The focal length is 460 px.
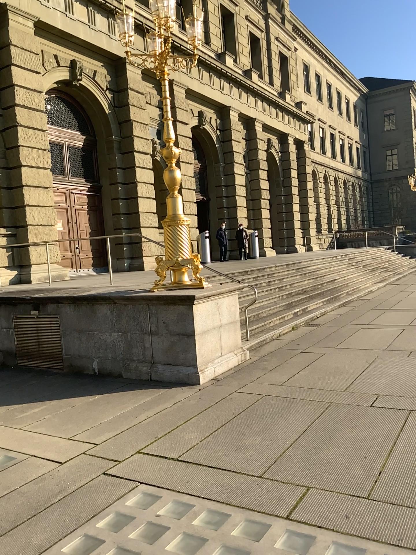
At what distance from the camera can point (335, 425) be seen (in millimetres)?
3980

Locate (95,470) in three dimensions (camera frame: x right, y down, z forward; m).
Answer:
(-0.85, 1.52, 3.51)

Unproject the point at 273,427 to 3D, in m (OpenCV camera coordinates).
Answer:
(0.58, 1.37, 4.05)

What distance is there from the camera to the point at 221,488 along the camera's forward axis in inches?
122

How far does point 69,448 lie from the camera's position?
3.92 m

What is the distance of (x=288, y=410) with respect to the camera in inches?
174

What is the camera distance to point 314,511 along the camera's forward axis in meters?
2.75

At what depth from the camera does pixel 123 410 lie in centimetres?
486

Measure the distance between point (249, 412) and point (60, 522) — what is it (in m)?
2.09

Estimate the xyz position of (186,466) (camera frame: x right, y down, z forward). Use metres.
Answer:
(-0.16, 1.46, 3.46)

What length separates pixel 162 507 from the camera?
9.65 ft

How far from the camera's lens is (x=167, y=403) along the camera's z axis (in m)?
4.95

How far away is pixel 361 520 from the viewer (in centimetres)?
262

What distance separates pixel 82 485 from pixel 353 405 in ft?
8.33
